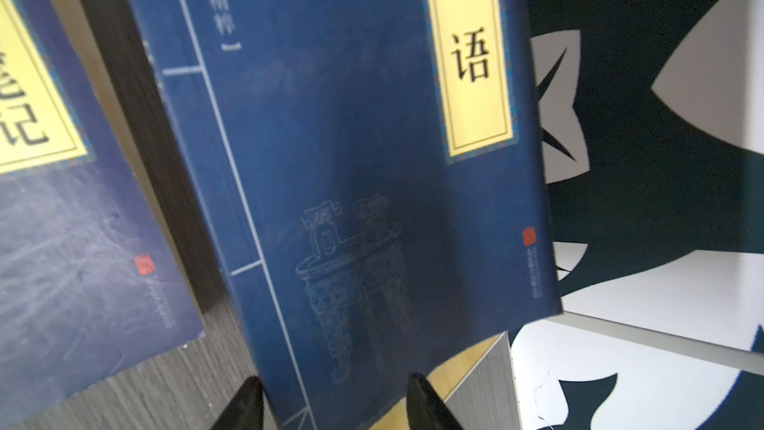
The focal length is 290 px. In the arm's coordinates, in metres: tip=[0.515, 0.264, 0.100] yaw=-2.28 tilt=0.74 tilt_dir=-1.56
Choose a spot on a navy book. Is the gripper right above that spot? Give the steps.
Navy book: at (370, 187)
Where the gripper would land: (329, 381)
Offset right in the image ≈ 0.013 m
Offset up in the image ≈ 0.062 m
Image right, in the arm's axes = (cos(yaw), sin(yaw)) = (cos(-2.28), sin(-2.28)) = (-0.651, -0.759)
Image up, in the arm's axes = (-sin(yaw), cos(yaw)) = (0.759, -0.651)
Move = offset right × image right + offset up × image up = 0.013 × (-0.651, -0.759) + 0.062 × (0.759, -0.651) = (0.039, -0.050) m
New position = tip + move = (0.515, 0.264) + (0.039, -0.050) = (0.554, 0.214) m
Distance to move = √(0.039² + (-0.050)²) = 0.063 m
Lined up (within 0.02 m)? 0.063 ≥ 0.02, so no
